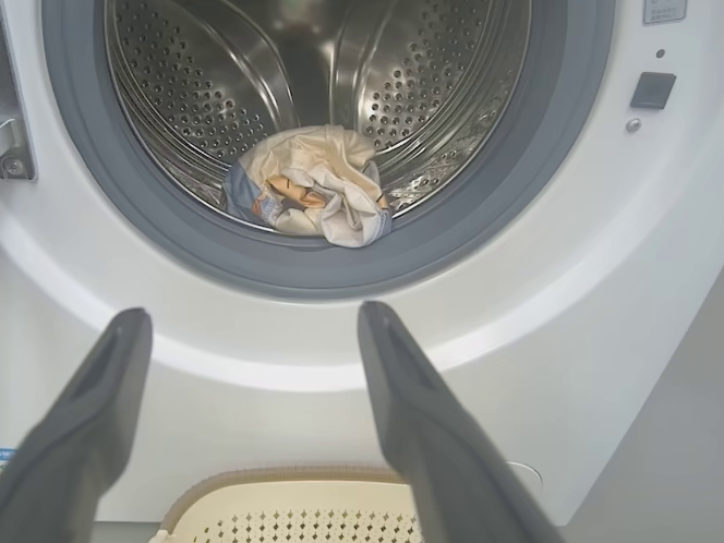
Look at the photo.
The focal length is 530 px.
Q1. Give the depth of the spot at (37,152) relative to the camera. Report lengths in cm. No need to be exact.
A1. 33 centimeters

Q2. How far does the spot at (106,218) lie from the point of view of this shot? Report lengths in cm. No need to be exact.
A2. 37 centimeters

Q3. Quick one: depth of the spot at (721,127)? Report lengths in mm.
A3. 364 millimeters

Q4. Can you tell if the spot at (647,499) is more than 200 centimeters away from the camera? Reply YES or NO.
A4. NO

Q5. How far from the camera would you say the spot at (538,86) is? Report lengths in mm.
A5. 366 millimeters

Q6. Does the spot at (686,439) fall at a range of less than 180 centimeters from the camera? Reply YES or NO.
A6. YES

